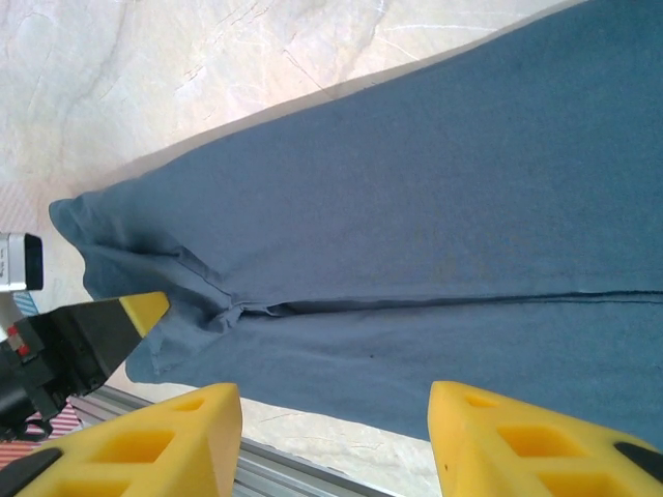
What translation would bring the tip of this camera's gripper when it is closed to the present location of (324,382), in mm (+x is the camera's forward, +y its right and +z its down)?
(211, -3, 64)

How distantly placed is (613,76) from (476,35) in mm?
56

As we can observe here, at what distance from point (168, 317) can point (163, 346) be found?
3.8 centimetres

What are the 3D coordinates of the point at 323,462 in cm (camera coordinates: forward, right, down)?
(35.4, -0.3, 18.6)

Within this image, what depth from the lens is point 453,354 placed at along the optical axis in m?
0.24

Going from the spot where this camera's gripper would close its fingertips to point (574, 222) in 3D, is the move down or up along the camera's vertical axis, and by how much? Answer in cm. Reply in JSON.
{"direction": "up", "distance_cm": 4.7}

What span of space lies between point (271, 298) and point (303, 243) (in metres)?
0.06

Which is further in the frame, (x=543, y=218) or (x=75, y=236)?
(x=75, y=236)

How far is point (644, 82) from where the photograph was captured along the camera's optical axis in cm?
15.0

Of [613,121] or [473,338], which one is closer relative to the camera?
[613,121]

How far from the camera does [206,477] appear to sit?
7.1 cm

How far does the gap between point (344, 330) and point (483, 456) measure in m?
0.22

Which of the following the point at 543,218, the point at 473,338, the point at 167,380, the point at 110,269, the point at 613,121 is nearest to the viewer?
the point at 613,121

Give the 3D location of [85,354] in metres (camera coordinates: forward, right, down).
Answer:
(0.287, -0.171, 0.074)

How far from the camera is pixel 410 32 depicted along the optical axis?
189mm

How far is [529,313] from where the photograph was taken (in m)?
0.20

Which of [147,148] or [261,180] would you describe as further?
[147,148]

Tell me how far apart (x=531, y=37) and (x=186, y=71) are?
21.3 cm

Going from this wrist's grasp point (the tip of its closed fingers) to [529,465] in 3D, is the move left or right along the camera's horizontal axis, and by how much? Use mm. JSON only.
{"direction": "right", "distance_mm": 27}

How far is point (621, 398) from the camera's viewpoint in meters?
0.20

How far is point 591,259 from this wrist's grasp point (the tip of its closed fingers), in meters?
0.15

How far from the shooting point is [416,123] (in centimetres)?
20.2

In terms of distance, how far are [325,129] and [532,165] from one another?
0.361ft

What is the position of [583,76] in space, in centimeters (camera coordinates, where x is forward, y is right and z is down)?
(15.9, 10.2, -6.9)

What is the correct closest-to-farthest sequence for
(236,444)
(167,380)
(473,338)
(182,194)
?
(236,444)
(473,338)
(182,194)
(167,380)

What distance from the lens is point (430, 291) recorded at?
0.23m

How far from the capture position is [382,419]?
289mm
